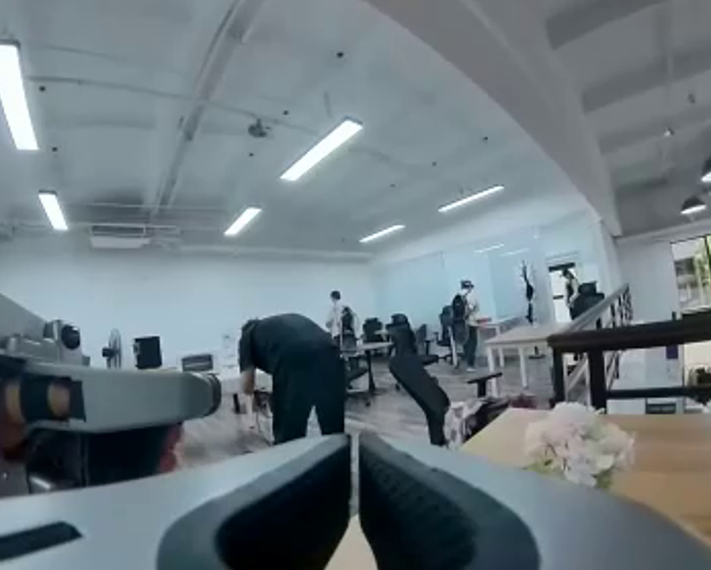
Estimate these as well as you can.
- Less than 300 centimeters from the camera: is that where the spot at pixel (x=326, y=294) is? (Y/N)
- N.
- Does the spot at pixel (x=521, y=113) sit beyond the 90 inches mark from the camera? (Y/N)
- N.
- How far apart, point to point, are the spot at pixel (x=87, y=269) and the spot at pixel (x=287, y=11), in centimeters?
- Roughly 480 centimeters.
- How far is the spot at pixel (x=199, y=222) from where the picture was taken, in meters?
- About 4.96 meters from the camera.
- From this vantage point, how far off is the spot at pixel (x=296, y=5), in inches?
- It's 75 inches away.
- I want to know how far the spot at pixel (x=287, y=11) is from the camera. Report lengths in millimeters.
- I'd say 1942 millimeters.
